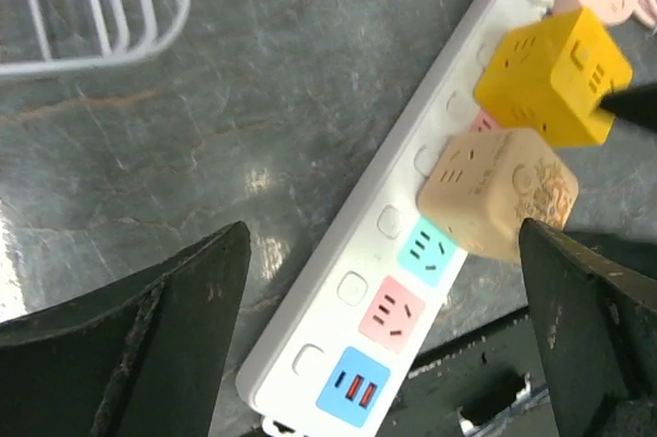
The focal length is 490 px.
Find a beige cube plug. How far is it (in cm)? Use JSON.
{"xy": [496, 179], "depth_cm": 23.6}
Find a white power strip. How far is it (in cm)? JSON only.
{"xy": [322, 376], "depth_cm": 24.6}
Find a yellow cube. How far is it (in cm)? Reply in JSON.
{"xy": [546, 80], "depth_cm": 25.8}
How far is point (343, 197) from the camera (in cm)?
29.0
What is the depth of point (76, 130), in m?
0.22
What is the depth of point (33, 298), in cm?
21.0
